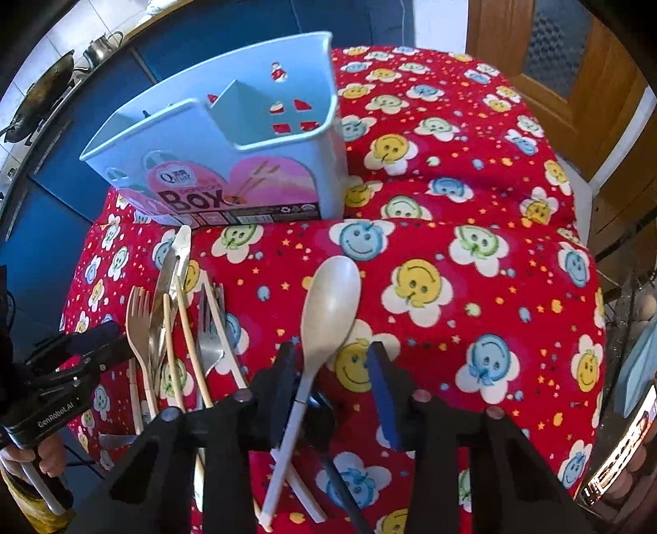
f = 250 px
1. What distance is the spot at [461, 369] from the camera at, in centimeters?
About 11.6 centimeters from the camera.
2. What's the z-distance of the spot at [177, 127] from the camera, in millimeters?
Looks like 86 millimeters.
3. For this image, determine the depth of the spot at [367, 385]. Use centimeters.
Roughly 12.4 centimeters.
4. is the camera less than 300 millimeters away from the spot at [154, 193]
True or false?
true
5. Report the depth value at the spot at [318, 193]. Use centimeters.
Somewhere near 14.4 centimeters.
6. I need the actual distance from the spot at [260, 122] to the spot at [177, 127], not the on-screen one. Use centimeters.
Close to 7.6 centimeters.
